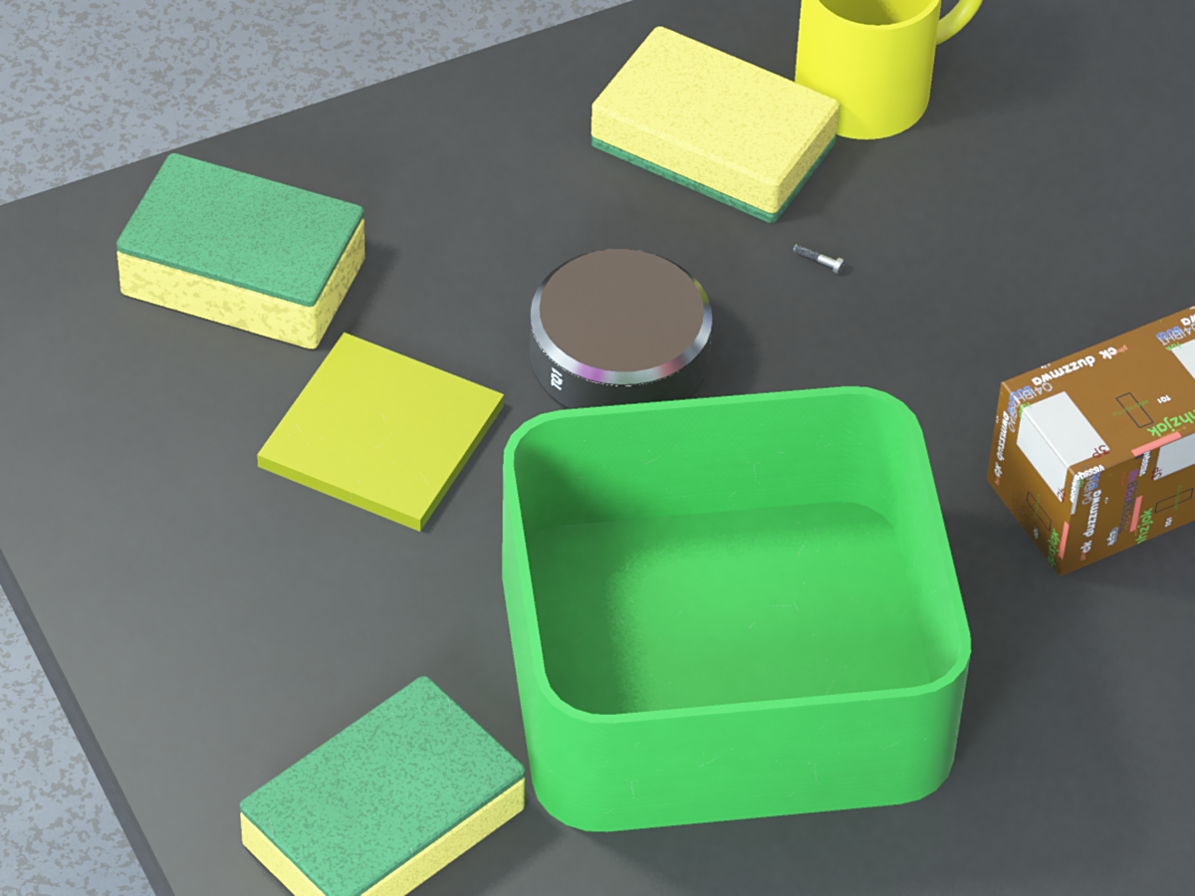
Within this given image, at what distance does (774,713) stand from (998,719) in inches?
5.52

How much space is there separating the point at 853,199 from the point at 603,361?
18.9cm

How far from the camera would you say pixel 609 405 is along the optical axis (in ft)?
6.243

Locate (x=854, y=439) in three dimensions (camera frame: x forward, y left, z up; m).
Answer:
(1.851, -0.116, 0.004)

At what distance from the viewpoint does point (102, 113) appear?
2961 mm

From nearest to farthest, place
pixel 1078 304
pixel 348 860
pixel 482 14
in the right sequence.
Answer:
pixel 348 860 → pixel 1078 304 → pixel 482 14

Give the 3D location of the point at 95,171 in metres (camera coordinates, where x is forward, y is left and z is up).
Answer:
(2.925, 0.358, 0.197)

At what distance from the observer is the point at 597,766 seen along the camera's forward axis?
1.731m

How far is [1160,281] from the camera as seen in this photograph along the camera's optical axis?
1982 millimetres

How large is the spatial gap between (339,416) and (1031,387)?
32.1cm

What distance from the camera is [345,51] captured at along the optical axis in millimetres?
3009

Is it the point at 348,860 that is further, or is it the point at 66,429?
the point at 66,429

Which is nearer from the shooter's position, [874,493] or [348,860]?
[348,860]

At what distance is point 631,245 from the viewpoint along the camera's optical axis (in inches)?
78.30

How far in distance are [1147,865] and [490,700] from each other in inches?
11.64

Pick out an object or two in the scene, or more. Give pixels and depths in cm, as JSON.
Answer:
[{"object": "tile", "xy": [380, 431], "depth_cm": 189.8}, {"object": "bolt", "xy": [821, 259], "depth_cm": 197.9}]

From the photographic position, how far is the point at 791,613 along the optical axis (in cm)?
184.3

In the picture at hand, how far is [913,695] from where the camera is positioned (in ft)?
5.645
